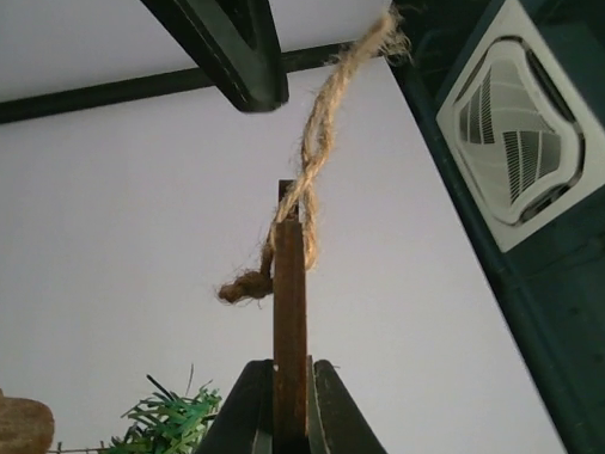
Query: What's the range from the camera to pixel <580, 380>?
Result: It's roughly 103.2 in from the lens.
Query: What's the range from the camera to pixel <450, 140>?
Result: It's roughly 110.1 in from the lens.
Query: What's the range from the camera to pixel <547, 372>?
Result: It's roughly 105.4 in from the lens.
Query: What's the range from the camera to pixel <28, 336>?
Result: It's roughly 26.3 in from the lens.
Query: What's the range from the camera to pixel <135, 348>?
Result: It's roughly 26.8 in from the lens.
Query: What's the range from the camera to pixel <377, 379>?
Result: It's roughly 27.7 in from the lens.
